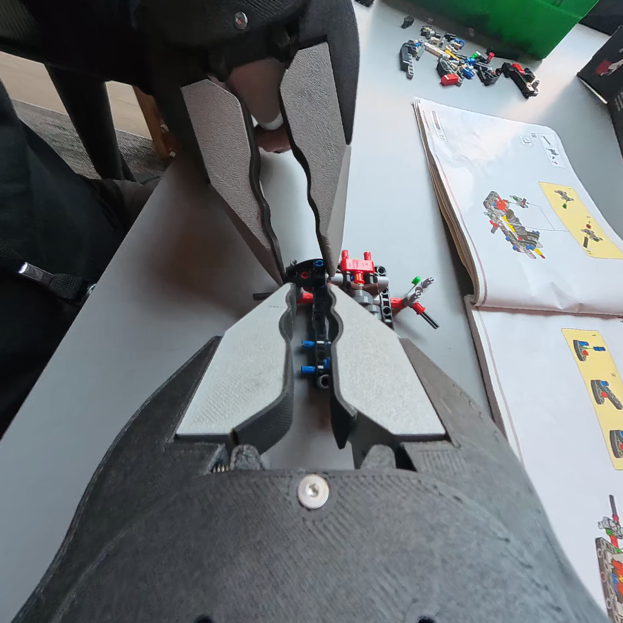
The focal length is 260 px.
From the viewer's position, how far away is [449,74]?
1.096ft

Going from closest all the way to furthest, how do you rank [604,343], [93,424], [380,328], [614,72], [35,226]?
[380,328]
[93,424]
[35,226]
[604,343]
[614,72]

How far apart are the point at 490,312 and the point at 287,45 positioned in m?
0.213

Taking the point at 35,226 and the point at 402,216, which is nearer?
the point at 35,226

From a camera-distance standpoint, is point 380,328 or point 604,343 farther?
point 604,343

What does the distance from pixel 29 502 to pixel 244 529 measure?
0.494ft

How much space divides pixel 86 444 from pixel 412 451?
0.524 ft

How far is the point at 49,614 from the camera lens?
3.9 cm

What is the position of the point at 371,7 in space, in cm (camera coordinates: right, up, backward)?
(8.7, 43.8, -37.7)

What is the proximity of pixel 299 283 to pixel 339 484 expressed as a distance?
0.115m

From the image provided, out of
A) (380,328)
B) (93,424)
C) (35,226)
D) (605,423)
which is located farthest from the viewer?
(605,423)

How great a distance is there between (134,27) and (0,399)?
0.318 metres

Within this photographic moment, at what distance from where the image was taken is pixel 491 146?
0.973 feet

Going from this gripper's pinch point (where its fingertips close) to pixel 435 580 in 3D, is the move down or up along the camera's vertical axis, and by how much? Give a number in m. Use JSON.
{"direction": "down", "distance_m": 0.055}

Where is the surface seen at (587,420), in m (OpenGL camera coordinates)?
(0.196, -0.078, -0.186)

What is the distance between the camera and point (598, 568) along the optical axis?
152 millimetres

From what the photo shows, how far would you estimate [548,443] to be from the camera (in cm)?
17.5

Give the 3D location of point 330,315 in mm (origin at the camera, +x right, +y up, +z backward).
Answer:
(8, -2, -116)

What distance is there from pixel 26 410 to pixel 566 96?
2.239 feet

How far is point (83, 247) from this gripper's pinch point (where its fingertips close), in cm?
19.4

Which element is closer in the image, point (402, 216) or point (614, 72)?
point (402, 216)

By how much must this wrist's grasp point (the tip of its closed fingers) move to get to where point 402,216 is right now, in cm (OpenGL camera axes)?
(8.2, 7.1, -8.2)

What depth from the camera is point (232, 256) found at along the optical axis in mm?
189

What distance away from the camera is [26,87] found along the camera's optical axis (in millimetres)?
1072

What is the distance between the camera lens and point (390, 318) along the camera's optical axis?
6.85 inches

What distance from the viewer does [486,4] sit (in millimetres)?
379

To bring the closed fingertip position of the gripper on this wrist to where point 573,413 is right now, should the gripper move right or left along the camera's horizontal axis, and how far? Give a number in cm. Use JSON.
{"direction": "right", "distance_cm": 18.7}
